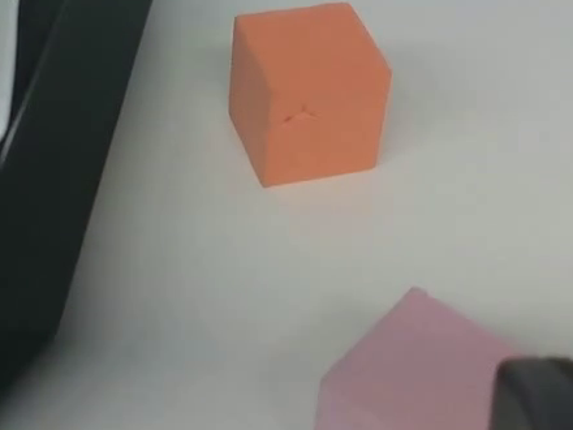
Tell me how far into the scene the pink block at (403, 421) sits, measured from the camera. Approximately 24 cm
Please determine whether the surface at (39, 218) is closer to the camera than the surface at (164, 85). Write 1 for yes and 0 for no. 1
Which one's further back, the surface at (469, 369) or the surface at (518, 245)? The surface at (518, 245)
